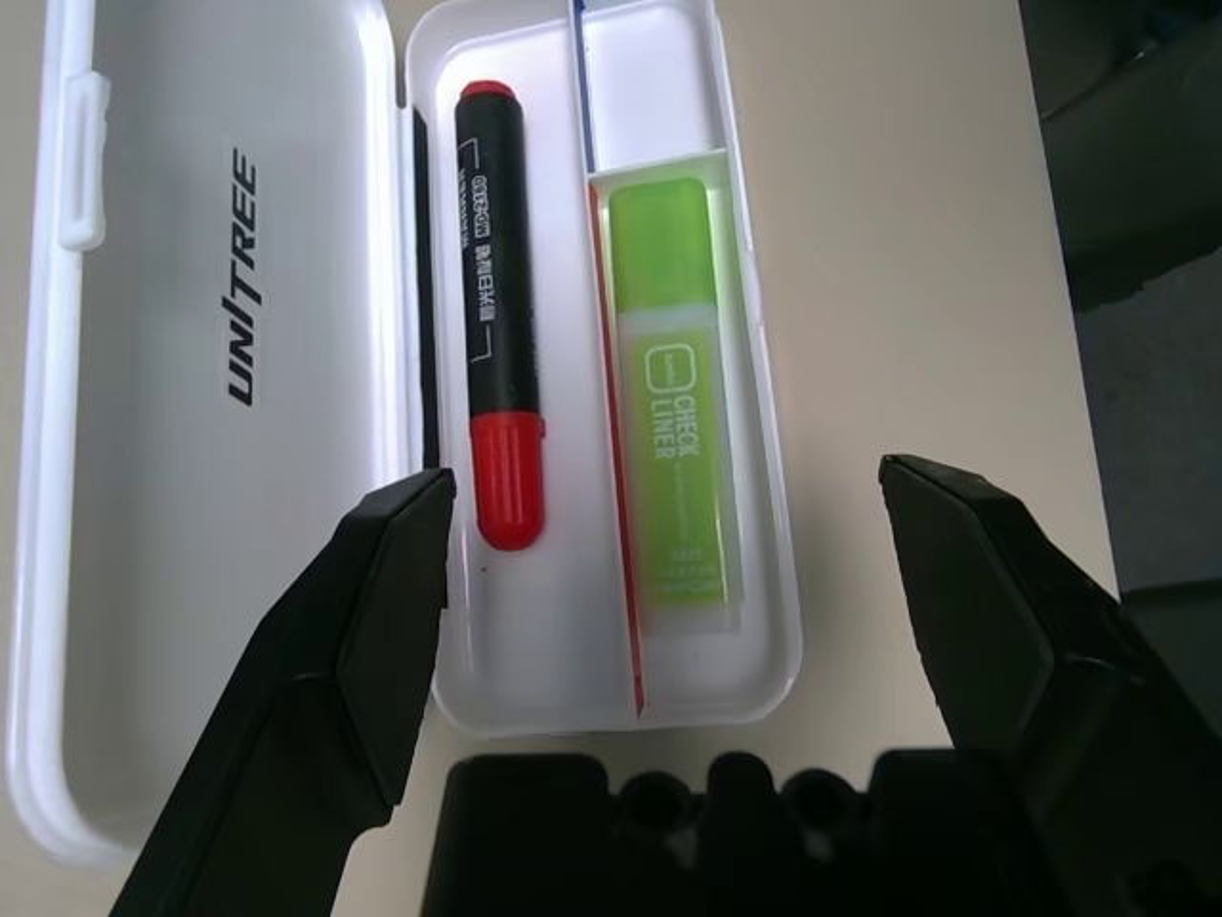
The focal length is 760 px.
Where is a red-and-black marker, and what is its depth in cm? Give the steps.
Location: (491, 384)
Edges: (487, 80), (513, 551)
Size in the image = sqrt((513 - 487)^2 + (551 - 80)^2) = 472 px
Real size: about 12.3 cm
Depth = focal length * real size / size in the image = 760 * 12.3 / 472 = 19.8 cm
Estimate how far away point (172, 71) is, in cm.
13.2
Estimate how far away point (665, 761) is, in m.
0.171
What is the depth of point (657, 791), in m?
0.066
